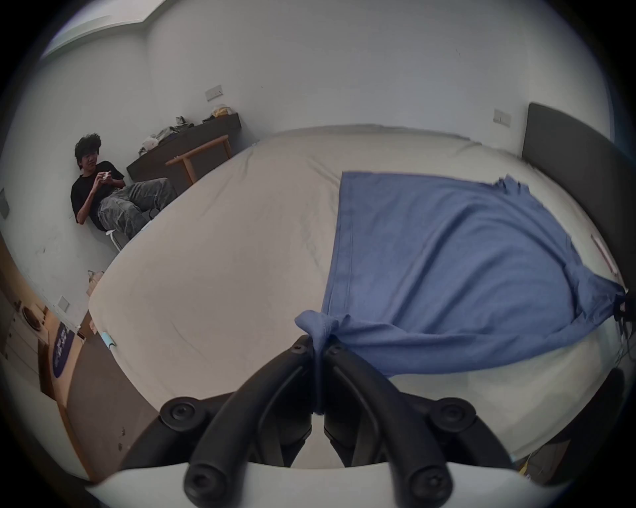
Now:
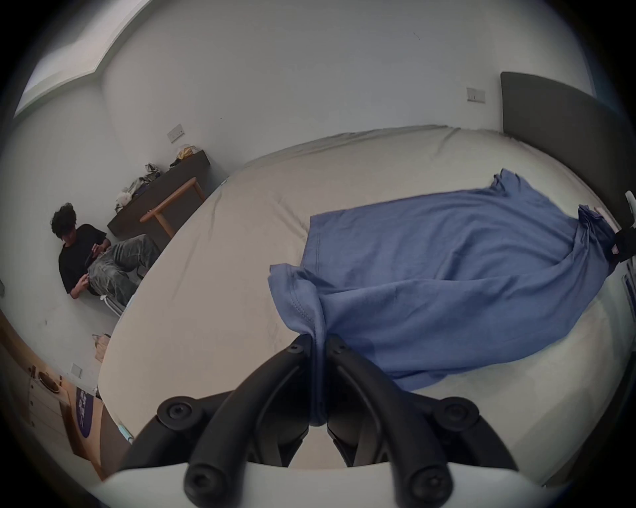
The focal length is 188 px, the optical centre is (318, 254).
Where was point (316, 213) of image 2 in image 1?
[348, 170]
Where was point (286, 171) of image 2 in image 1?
[318, 142]
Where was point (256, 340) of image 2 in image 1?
[289, 242]
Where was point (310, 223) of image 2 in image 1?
[342, 175]
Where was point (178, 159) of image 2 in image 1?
[212, 116]
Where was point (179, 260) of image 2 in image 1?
[209, 192]
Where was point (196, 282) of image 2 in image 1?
[229, 205]
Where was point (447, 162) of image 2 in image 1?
[462, 162]
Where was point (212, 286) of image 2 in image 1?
[246, 207]
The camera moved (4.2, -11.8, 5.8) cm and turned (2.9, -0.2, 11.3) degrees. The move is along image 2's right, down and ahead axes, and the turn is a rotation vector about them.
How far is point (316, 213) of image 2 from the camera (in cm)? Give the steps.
In image 1: (348, 170)
Lens distortion: too large to triangulate
Depth by eye ~ 42.5 cm
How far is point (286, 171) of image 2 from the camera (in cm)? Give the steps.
In image 1: (318, 142)
Lens distortion: too large to triangulate
Depth by eye ~ 72.5 cm
